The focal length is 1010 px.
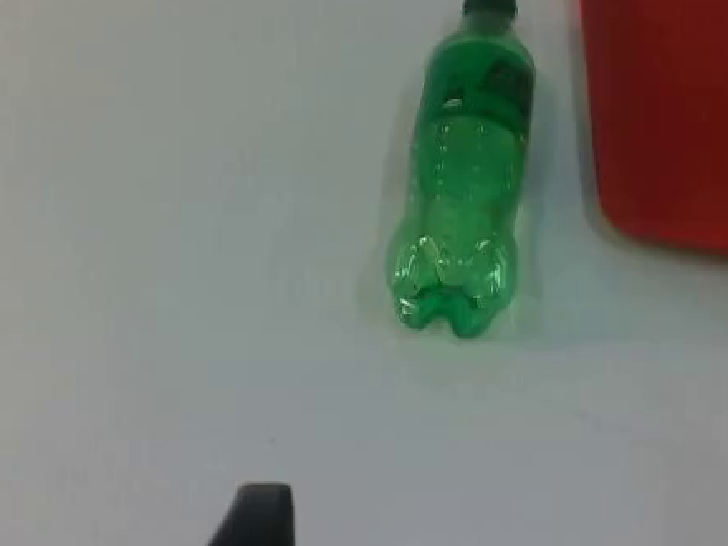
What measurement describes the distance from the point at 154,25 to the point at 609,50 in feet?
0.943

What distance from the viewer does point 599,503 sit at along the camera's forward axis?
1.423 ft

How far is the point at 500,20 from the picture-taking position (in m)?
0.589

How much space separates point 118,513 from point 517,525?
0.558ft

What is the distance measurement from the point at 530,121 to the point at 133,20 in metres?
0.282

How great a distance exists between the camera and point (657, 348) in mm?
484

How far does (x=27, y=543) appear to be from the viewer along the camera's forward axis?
428 mm

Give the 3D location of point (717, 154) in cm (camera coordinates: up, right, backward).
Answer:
(6.4, 19.1, -56.3)

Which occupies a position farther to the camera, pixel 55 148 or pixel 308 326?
pixel 55 148

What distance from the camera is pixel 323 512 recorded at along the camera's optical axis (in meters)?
0.434

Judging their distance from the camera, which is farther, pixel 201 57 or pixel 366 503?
pixel 201 57

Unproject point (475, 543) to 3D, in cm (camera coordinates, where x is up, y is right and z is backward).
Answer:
(-11.2, 4.6, -42.4)

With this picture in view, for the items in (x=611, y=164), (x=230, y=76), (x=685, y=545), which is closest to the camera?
(x=685, y=545)

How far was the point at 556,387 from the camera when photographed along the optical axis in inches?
18.56

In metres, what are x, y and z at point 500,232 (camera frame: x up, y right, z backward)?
(0.019, 0.064, -0.479)

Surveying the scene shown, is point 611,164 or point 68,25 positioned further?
point 68,25

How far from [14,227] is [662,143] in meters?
0.358

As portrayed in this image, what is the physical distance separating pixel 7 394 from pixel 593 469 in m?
0.271

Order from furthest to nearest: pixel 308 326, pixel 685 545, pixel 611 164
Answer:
pixel 611 164 > pixel 308 326 > pixel 685 545

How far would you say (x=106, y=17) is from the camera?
2.183 ft

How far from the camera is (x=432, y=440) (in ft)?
1.493

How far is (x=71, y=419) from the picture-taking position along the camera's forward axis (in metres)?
0.467

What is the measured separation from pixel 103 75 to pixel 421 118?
221 millimetres
